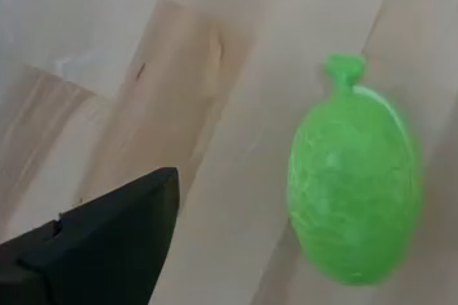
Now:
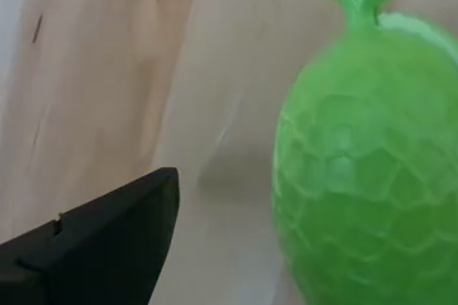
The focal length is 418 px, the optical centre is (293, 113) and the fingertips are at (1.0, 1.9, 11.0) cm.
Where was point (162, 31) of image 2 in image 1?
[220, 81]
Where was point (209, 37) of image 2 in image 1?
[249, 87]
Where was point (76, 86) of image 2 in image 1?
[159, 110]
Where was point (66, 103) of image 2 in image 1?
[150, 119]
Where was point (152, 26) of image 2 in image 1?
[214, 77]
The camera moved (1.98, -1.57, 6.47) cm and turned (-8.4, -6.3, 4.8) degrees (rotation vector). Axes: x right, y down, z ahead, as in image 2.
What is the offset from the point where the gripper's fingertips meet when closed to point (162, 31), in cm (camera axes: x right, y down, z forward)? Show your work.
In image 1: (220, 81)
Lens distortion: small
With the camera's turn undone = (220, 81) rotated by (8.4, 6.3, -4.8) degrees = (261, 23)
Parallax in x = 261 - 162 = 99 px
Pixels from centre = 261 - 293 = -32 px
Depth = (focal length × move right - pixels from centre × move ahead) / parallax = (418 × 1.98 - (-32) × 6.47) / 99 = (827.64 - (-207.04)) / 99 = 1034.68 / 99 = 10.5 cm
Right of the camera = (x - centre x) × depth / focal length = (162 - 293) × 10.5 / 418 = -3.3 cm
Down from the camera = (y - centre y) × depth / focal length = (31 - 113) × 10.5 / 418 = -2.1 cm
Offset = (right, down, depth) - fingertips = (-3.3, -2.1, 10.5) - (1.0, 1.9, 11.0) = (-4.3, -4.0, -0.5) cm
If I closed now, would that point be between the fingertips? no
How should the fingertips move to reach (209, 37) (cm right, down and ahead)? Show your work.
In image 1: (249, 87)
Lens distortion: small
With the camera's turn undone = (249, 87) rotated by (8.4, 6.3, -4.8) degrees = (290, 27)
Parallax in x = 290 - 209 = 81 px
Pixels from centre = 290 - 293 = -3 px
Depth = (focal length × move right - pixels from centre × move ahead) / parallax = (418 × 1.98 - (-3) × 6.47) / 81 = (827.64 - (-19.41)) / 81 = 847.05 / 81 = 10.5 cm
Right of the camera = (x - centre x) × depth / focal length = (209 - 293) × 10.5 / 418 = -2.1 cm
Down from the camera = (y - centre y) × depth / focal length = (37 - 113) × 10.5 / 418 = -1.9 cm
Offset = (right, down, depth) - fingertips = (-2.1, -1.9, 10.5) - (1.0, 1.9, 11.0) = (-3.1, -3.8, -0.5) cm
If I closed now, would that point be between the fingertips? no
